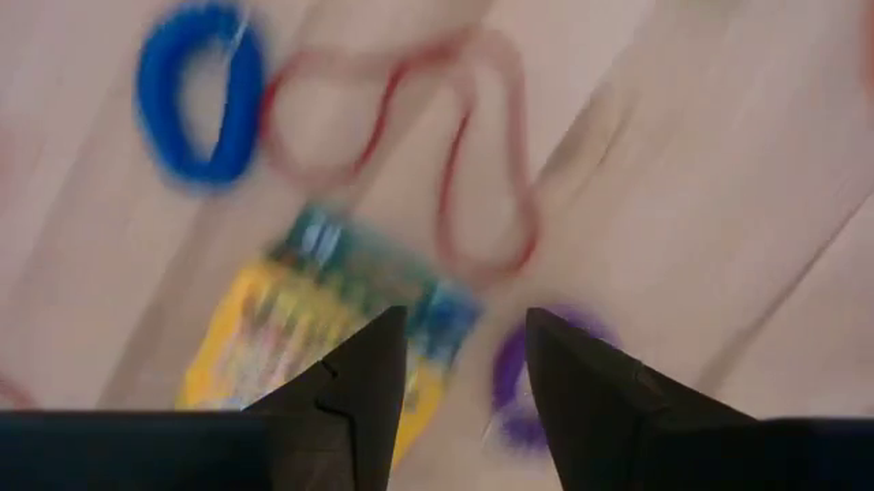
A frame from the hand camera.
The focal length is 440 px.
The sideways correction needed to align the end effector with the yellow crayon box near (307,328) is 5 cm to the left.
In my own camera frame, to point at the yellow crayon box near (307,328) I have to go down.
From where the picture was taken, the yellow crayon box near (307,328) is about 13 cm away.
